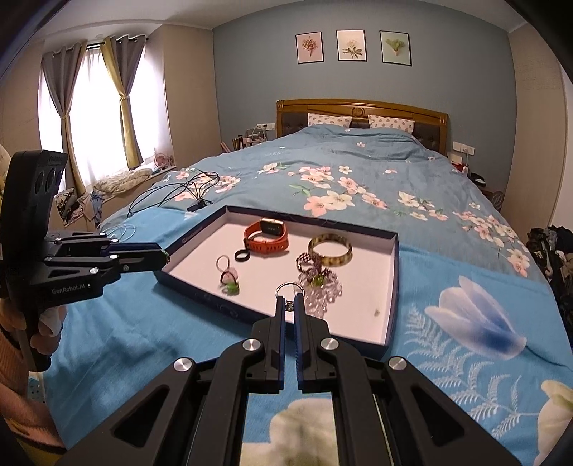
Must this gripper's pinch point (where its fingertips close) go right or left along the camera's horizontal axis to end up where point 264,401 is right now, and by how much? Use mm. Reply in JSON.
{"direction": "left", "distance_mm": 20}

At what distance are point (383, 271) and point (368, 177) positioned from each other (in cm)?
70.9

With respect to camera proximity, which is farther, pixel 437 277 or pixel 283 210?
pixel 283 210

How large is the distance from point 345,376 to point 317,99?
2.475 meters

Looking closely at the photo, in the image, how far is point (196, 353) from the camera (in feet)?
0.608

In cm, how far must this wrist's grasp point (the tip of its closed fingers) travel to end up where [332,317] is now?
10.5

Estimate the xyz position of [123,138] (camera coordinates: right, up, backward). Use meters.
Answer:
(-1.856, 1.236, -1.735)

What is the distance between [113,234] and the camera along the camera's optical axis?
37.7 centimetres

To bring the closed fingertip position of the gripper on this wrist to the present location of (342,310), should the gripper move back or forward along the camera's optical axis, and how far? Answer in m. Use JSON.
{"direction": "forward", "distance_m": 0.094}

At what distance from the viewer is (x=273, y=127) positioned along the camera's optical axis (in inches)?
91.33

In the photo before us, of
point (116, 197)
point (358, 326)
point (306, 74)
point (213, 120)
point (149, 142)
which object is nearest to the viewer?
point (358, 326)

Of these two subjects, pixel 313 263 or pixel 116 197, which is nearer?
pixel 313 263

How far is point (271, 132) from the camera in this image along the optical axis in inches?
93.01

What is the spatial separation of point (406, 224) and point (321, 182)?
30.5 cm

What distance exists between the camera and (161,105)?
179.2cm

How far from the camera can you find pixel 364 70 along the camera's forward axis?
1541 millimetres

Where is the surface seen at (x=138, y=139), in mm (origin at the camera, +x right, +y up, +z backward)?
(-1741, 1274, -1902)

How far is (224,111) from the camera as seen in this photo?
2.443 m

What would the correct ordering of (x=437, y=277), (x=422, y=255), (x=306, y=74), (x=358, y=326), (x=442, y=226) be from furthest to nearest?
(x=306, y=74) → (x=442, y=226) → (x=422, y=255) → (x=437, y=277) → (x=358, y=326)

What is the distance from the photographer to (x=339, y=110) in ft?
5.993

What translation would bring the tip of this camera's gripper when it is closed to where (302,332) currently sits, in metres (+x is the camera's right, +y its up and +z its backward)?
(0.005, 0.001, 0.041)

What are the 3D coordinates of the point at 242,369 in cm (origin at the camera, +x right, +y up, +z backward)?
(-1.5, -4.1, -6.5)

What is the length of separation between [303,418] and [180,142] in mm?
2748

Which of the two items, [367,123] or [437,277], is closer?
[437,277]

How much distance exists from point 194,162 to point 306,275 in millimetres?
2717

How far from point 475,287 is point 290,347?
263 millimetres

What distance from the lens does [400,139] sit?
147.1cm
